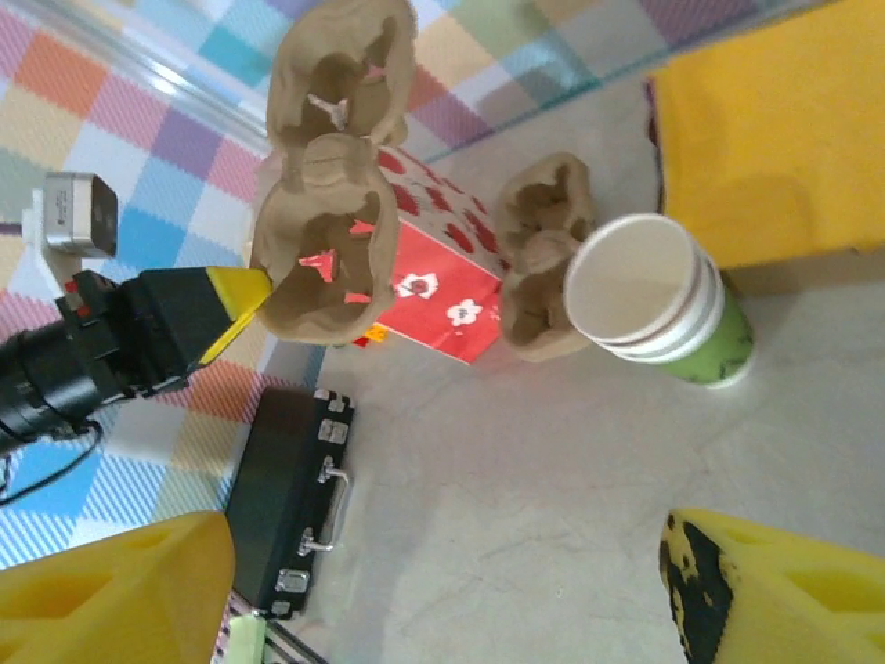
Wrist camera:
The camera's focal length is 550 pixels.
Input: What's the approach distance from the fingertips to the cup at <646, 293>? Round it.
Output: That'd be 24 cm.
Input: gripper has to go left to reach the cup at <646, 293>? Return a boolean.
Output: False
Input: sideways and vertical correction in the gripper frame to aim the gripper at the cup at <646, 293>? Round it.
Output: Shift 12 cm right and 5 cm down.
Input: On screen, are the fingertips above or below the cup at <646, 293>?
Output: The fingertips appear below the cup at <646, 293> in the camera image.
